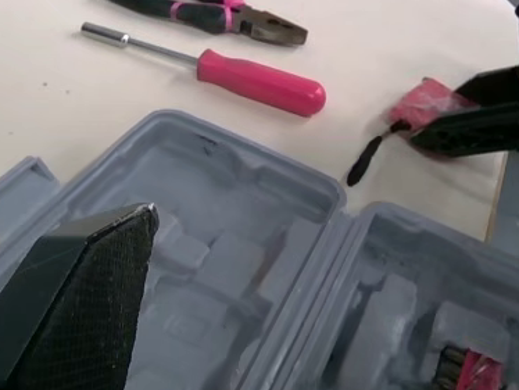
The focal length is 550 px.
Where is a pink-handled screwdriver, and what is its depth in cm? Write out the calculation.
Location: (300, 96)
Opposite edges: (84, 24), (324, 104)
Span in pixels = √((324 − 84)² + (104 − 24)²) = 253 px
Actual span ≈ 17.7 cm
Distance = focal length × actual span / span in pixels = 550 × 17.7 / 253 = 38.5 cm
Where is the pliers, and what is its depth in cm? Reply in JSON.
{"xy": [224, 13], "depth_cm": 40.8}
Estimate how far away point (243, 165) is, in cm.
29.9
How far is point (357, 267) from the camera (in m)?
0.266
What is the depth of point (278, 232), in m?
0.278
